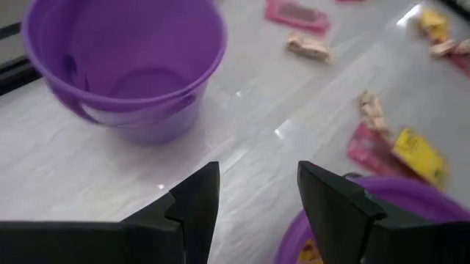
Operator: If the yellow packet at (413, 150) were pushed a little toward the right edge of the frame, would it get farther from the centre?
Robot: yes
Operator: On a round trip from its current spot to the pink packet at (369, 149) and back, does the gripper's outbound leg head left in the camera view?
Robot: no
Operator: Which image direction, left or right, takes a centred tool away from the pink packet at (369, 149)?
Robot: left
